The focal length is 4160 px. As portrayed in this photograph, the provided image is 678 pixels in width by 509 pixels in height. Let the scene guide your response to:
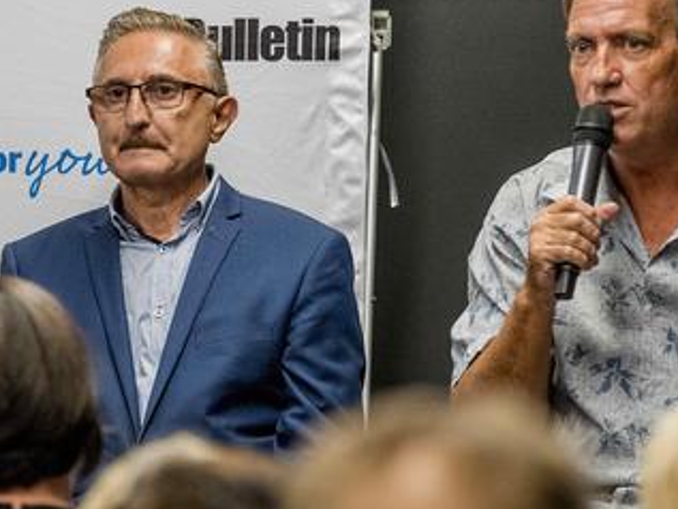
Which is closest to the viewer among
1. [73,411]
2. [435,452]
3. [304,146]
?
[435,452]

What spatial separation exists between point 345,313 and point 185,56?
2.11 feet

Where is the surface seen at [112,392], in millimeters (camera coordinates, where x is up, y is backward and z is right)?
(-259, -7794, -425)

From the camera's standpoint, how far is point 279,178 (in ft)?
29.0

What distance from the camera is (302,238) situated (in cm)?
797

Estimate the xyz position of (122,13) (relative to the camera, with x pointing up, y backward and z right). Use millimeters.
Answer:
(485, -8360, -435)

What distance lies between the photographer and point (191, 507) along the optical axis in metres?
3.30

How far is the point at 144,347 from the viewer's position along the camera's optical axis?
803 cm

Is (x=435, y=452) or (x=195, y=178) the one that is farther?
(x=195, y=178)

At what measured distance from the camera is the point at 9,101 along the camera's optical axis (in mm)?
9009

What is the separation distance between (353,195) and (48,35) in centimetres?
78

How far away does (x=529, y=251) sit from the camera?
23.6 ft

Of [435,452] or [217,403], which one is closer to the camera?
[435,452]

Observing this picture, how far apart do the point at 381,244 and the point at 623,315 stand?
6.21 ft

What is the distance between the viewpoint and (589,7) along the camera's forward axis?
777 cm

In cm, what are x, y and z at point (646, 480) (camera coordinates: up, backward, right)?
(-17, -318, 23)

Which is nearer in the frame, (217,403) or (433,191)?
(217,403)

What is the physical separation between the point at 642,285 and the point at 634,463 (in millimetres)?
346

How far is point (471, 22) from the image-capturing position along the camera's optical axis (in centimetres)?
926

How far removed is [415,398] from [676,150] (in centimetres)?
454

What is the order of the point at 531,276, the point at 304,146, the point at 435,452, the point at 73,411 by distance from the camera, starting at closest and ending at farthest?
the point at 435,452, the point at 73,411, the point at 531,276, the point at 304,146

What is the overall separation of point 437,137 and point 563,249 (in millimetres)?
2209

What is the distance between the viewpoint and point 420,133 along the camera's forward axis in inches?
366
